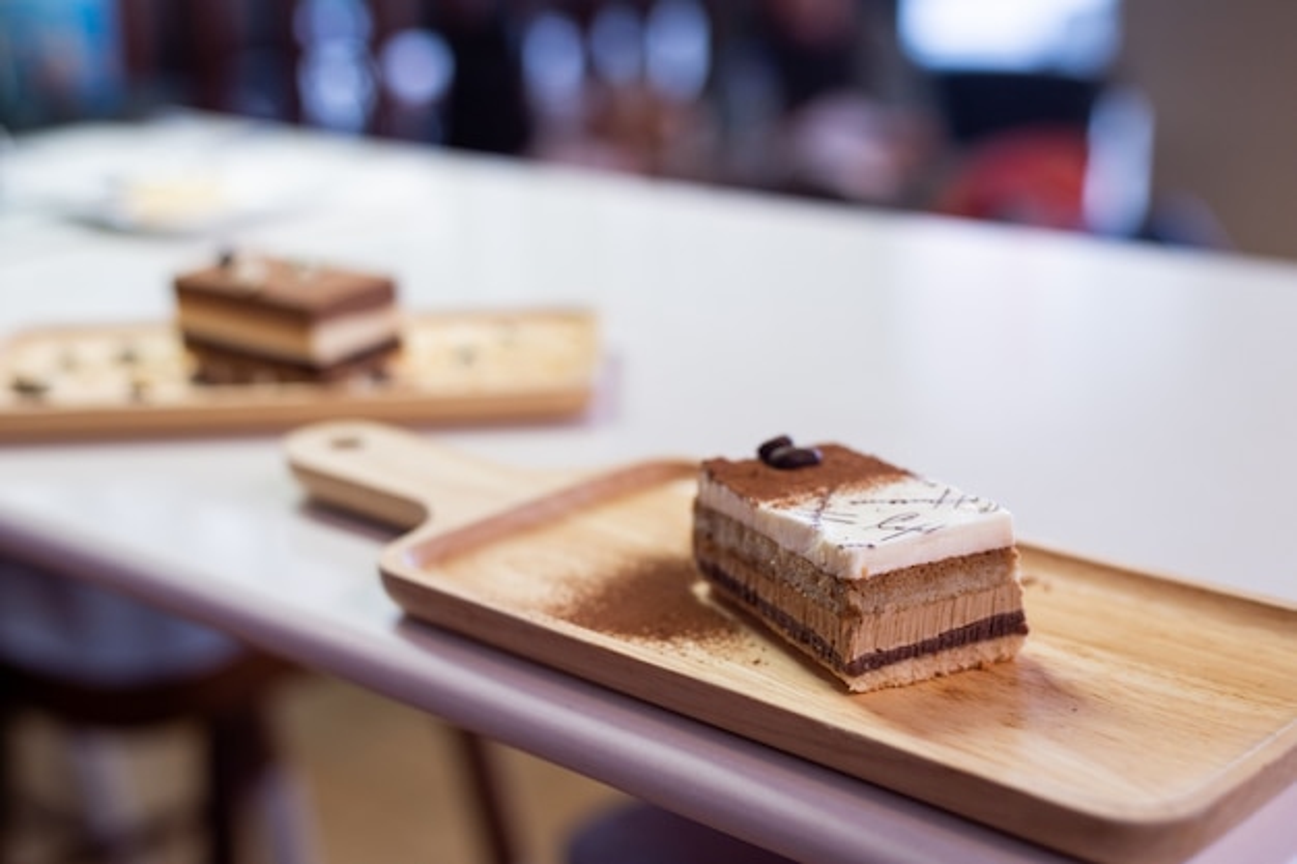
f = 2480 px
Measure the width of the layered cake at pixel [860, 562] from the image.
6.2 centimetres
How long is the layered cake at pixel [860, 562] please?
10.6 centimetres
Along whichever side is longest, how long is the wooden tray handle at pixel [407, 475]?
10.6 centimetres
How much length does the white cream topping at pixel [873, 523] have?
9.4 centimetres
